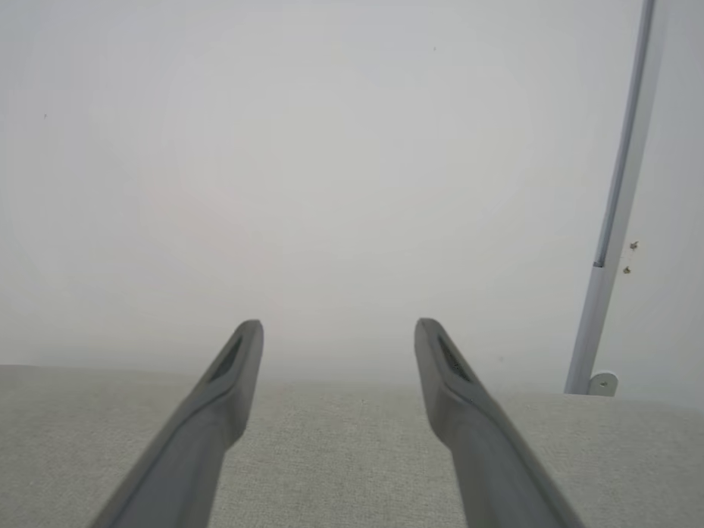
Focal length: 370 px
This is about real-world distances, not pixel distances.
(1) Can you measure the point at (136, 239) to the point at (587, 335)? Answer in a sentence.
Solution: The actual distance between the point at (136, 239) and the point at (587, 335) is close to 0.715 metres.
(2) Find the distance between the point at (345, 314) and the point at (283, 304). Answer in a sentence.
Solution: Between the point at (345, 314) and the point at (283, 304), the distance is 0.096 metres.
(3) Report the point-to-point distance between the point at (148, 114) and the point at (35, 117). Answer in a sentence.
Solution: Measured point to point, the point at (148, 114) and the point at (35, 117) are 0.183 metres apart.
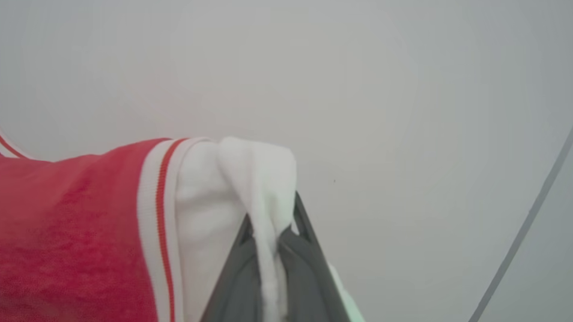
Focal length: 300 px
(4) Can you measure the point at (346, 98) to the point at (467, 181)? Answer in a sentence.
Solution: The actual distance between the point at (346, 98) and the point at (467, 181) is close to 0.193 metres.
(5) Find the distance between the point at (472, 0) and the point at (471, 134). Answer in a sentence.
Solution: Between the point at (472, 0) and the point at (471, 134), the distance is 0.169 metres.
(6) Report the point-to-point distance between the point at (131, 17) and the point at (396, 187). Answer in a sentence.
Solution: Measured point to point, the point at (131, 17) and the point at (396, 187) are 0.385 metres apart.
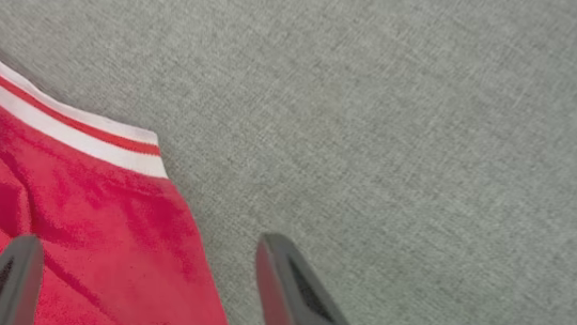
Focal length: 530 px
(7) Can you measure the point at (197, 183) to the point at (46, 72)? Answer in a sentence.
Solution: The actual distance between the point at (197, 183) and the point at (46, 72) is close to 0.074 metres.
(8) Find the distance between the point at (91, 21) and the point at (34, 254). Answer in a sentence.
Solution: Between the point at (91, 21) and the point at (34, 254), the distance is 0.133 metres.
(9) Report the point-to-point distance between the point at (314, 319) and the point at (484, 63). Answer in a sentence.
Solution: Measured point to point, the point at (314, 319) and the point at (484, 63) are 0.152 metres apart.
